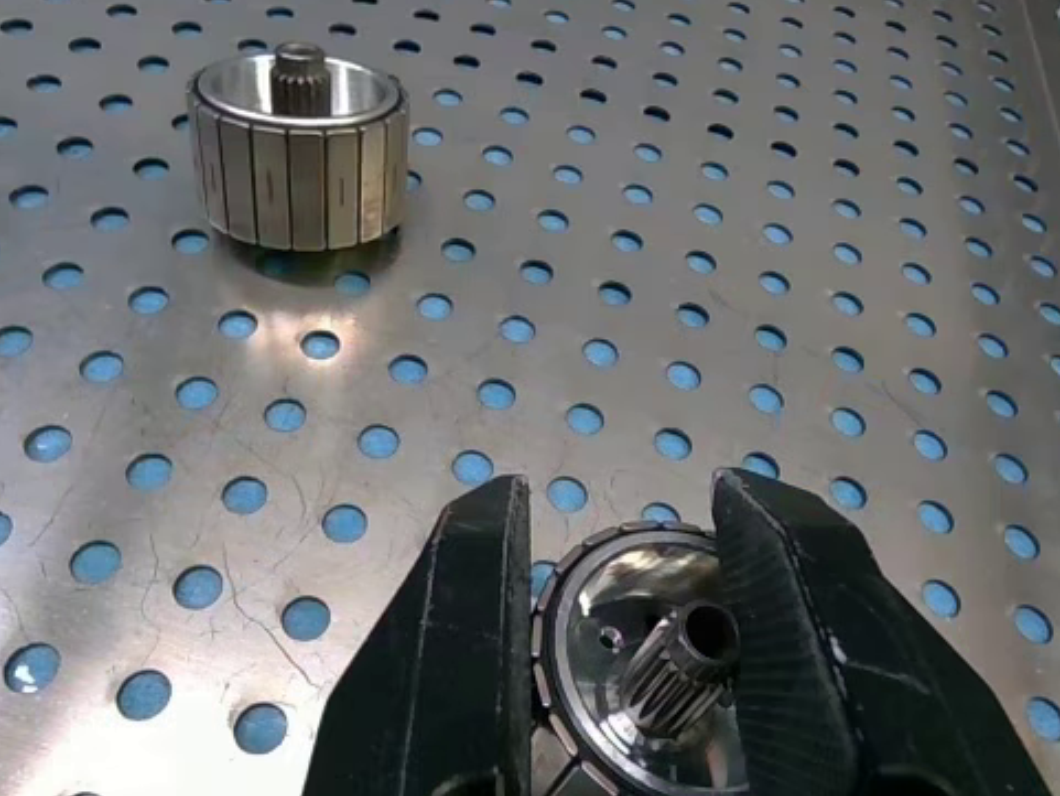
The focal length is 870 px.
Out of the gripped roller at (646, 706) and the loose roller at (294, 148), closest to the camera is the gripped roller.
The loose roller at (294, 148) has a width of 1.5 in.
